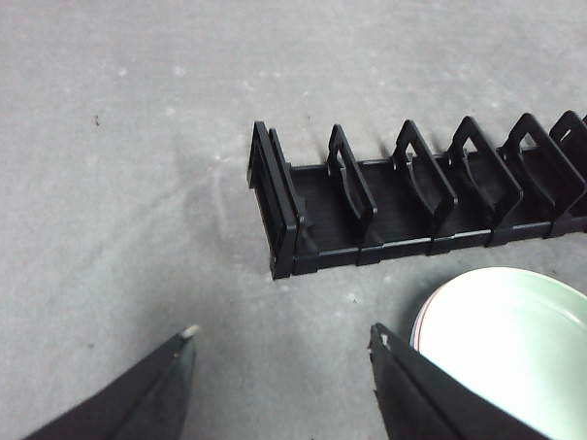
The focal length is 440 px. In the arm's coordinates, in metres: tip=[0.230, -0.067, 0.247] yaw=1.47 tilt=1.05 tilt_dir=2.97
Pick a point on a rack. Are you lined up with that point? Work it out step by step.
Rack: pixel (412, 193)
Where the gripper would land if lowered straight down: below the picture
Gap right in the picture ≈ 0.153 m
Gap up in the picture ≈ 0.263 m
Picture right, in the arm's axes = (cos(yaw), sin(yaw)) = (cos(1.47), sin(1.47)) = (0.101, 0.995)
Picture up, in the arm's axes = (-sin(yaw), cos(yaw)) = (-0.995, 0.101)
Move = gap right × picture right + gap up × picture up = 0.153 × (0.101, 0.995) + 0.263 × (-0.995, 0.101) = (-0.246, 0.179) m
Target = tip + move = (0.230, -0.067) + (-0.246, 0.179) = (-0.016, 0.112) m
Length of the move = √((-0.246)² + 0.179²) = 0.304 m
Lined up (within 0.02 m)? 0.304 ≥ 0.02, so no
